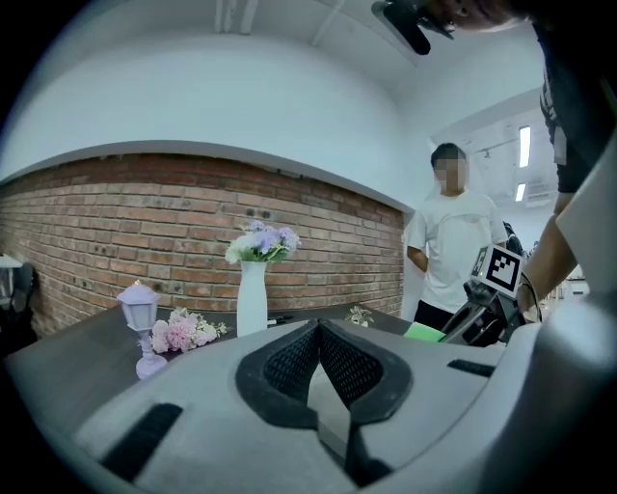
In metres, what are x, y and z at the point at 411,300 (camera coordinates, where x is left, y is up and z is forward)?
(-0.756, -0.415, 0.972)

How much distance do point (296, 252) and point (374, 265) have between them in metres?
0.535

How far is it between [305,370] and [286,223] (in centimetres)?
64.7

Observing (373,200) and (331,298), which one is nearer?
(331,298)

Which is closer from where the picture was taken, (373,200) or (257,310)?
(257,310)

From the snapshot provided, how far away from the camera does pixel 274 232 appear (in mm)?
393

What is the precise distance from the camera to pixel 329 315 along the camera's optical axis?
625mm

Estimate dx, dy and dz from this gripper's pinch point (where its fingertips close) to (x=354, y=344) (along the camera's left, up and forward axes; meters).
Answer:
(-0.013, 0.003, -0.045)

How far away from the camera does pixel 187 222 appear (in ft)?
1.623

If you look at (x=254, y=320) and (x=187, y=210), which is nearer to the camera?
(x=254, y=320)

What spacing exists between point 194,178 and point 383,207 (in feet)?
3.754

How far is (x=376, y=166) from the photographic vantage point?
793mm

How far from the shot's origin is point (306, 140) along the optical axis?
597mm

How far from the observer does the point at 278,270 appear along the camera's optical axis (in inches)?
25.61

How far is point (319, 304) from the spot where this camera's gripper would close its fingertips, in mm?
663

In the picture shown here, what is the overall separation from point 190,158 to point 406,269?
1527 millimetres

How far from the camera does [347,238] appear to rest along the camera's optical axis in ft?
2.717

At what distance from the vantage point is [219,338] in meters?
0.342

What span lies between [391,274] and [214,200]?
116.7cm

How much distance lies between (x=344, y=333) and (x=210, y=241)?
641mm

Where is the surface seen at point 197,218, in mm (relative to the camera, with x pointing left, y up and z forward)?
(490, 120, 513)

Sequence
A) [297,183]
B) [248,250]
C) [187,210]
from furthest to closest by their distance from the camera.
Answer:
[297,183] → [187,210] → [248,250]

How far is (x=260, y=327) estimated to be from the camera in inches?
15.00

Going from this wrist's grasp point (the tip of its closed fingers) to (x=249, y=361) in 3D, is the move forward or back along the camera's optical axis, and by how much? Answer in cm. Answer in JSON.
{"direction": "back", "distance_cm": 5.8}

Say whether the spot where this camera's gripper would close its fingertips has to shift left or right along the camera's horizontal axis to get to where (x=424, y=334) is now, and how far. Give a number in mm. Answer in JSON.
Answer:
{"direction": "right", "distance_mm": 171}

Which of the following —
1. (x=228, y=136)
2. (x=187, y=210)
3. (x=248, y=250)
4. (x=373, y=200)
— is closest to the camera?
(x=248, y=250)

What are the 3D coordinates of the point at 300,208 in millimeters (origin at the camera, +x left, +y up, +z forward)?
(67, 192, 717)
